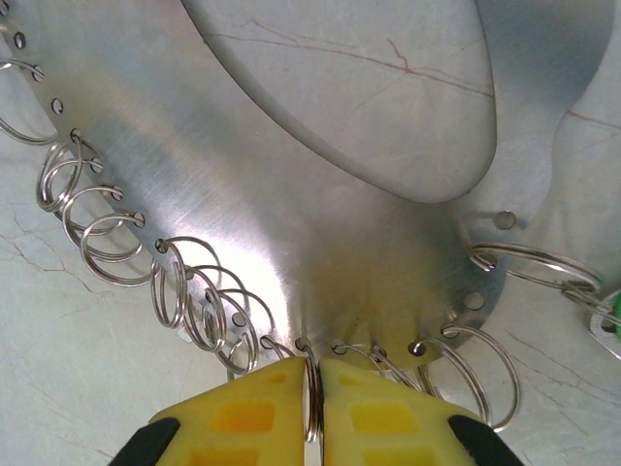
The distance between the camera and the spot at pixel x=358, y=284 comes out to 95 millimetres.
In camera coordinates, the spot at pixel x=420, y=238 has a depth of 88 millimetres.
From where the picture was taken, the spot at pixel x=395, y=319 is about 94 millimetres away.
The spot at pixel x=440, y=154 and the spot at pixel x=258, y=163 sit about 43 millimetres from each other.
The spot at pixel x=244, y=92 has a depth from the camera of 92 millimetres.
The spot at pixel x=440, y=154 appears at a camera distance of 83 millimetres.
